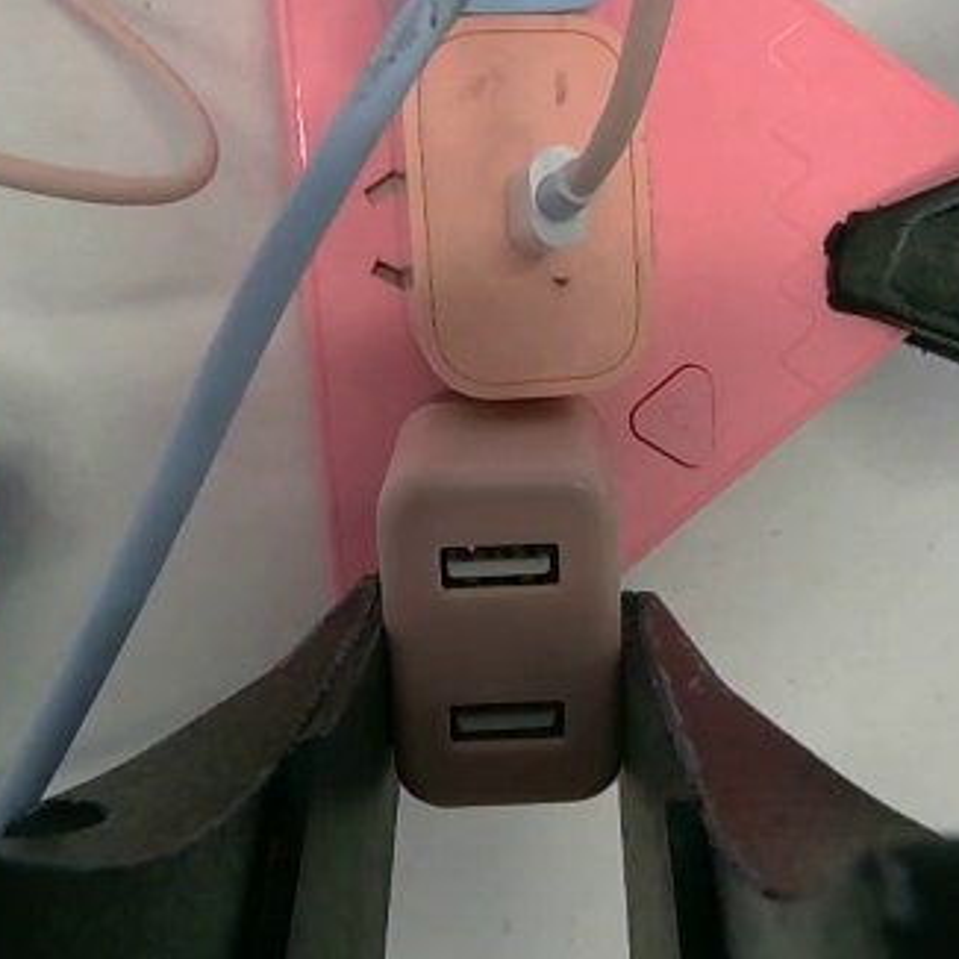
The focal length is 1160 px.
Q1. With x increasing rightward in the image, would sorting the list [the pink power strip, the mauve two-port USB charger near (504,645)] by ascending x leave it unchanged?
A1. no

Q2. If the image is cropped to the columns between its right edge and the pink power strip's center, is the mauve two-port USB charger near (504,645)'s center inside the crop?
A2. no

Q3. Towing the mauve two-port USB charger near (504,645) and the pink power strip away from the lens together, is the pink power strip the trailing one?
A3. no

